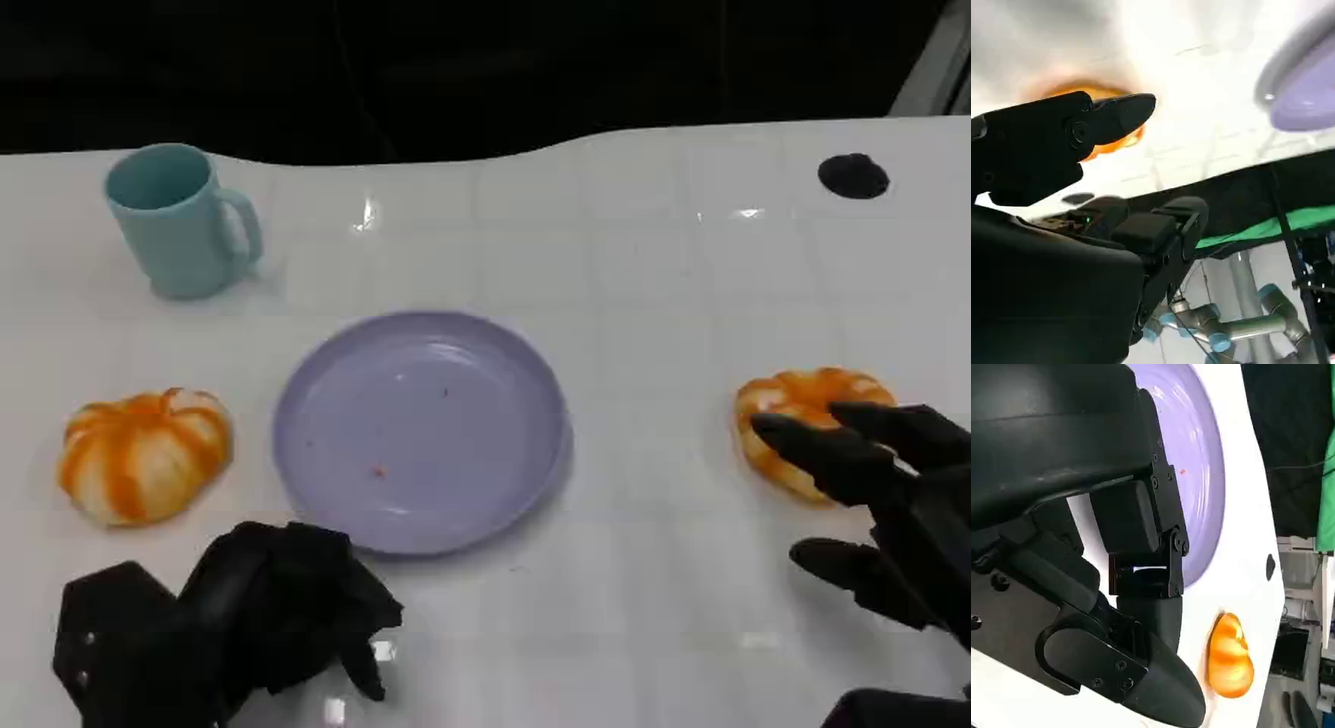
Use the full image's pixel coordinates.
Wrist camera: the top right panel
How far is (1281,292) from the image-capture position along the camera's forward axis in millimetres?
1369

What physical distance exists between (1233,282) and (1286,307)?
32.4cm

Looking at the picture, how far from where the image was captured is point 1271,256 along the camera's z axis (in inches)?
65.02

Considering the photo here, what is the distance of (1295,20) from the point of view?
207 mm

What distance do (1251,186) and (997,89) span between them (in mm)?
798

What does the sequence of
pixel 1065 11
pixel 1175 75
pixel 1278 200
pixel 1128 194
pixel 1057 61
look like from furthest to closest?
pixel 1278 200 → pixel 1128 194 → pixel 1175 75 → pixel 1057 61 → pixel 1065 11

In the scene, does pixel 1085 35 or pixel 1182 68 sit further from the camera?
pixel 1182 68

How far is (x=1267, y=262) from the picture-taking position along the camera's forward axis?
1.647 meters

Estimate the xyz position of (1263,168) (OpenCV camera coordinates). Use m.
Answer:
(0.333, -0.042, 0.896)

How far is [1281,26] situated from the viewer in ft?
0.685

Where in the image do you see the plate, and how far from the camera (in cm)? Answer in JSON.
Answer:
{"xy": [1331, 83], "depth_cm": 29.5}

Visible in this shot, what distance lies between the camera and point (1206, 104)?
29.9 centimetres

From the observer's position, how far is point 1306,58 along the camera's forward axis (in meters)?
0.231

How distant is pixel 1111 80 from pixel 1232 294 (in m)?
1.632

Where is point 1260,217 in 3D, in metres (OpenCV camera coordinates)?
(0.319, 0.105, 0.880)

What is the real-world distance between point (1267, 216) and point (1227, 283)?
0.911 metres

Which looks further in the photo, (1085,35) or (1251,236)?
(1251,236)

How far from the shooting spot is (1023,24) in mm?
163
